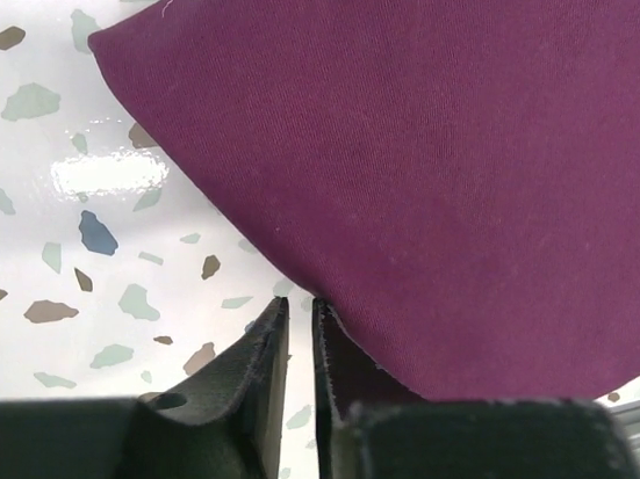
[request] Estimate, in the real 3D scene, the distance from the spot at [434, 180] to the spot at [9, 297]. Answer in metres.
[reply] approximately 0.181m
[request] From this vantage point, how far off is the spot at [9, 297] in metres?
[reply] approximately 0.193m
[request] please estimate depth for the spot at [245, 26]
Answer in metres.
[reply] approximately 0.116m
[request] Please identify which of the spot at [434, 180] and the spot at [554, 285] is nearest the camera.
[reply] the spot at [434, 180]
